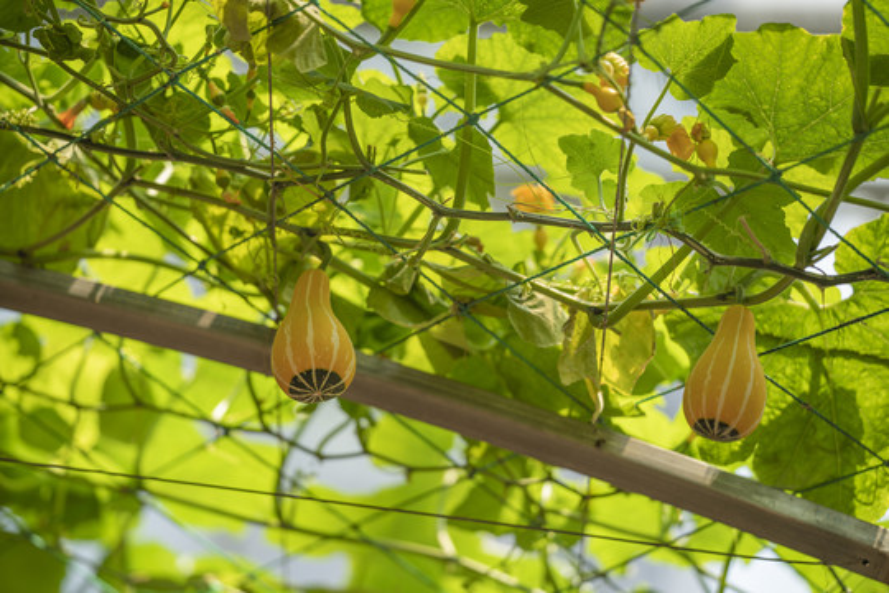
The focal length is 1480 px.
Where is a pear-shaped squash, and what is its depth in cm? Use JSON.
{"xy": [726, 381], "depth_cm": 122.9}
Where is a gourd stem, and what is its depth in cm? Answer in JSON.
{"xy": [465, 135], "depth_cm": 135.2}
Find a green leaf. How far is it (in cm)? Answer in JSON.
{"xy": [787, 91], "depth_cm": 121.6}
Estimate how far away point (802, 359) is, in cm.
149.9
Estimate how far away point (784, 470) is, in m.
1.518
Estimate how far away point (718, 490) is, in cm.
144.8
